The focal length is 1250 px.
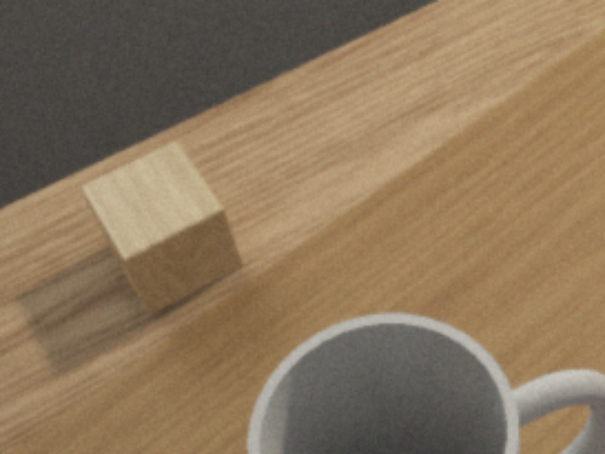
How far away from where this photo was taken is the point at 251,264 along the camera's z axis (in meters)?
0.485

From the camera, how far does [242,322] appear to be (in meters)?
0.471

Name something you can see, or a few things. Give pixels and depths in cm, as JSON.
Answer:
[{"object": "block", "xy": [162, 227], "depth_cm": 45.3}]

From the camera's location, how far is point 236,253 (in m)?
0.476

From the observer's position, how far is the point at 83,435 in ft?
1.493
